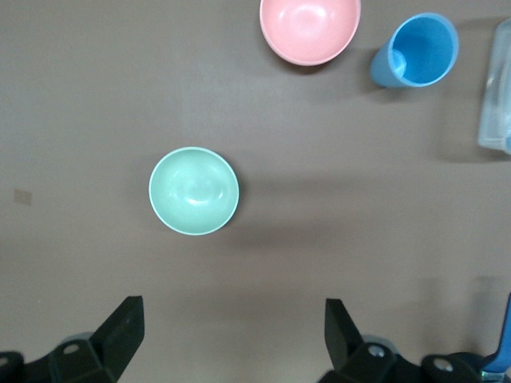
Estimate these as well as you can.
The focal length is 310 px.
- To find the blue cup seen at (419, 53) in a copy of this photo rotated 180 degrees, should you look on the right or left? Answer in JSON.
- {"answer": "left"}
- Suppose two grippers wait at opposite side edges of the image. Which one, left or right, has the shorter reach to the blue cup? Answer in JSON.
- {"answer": "right"}
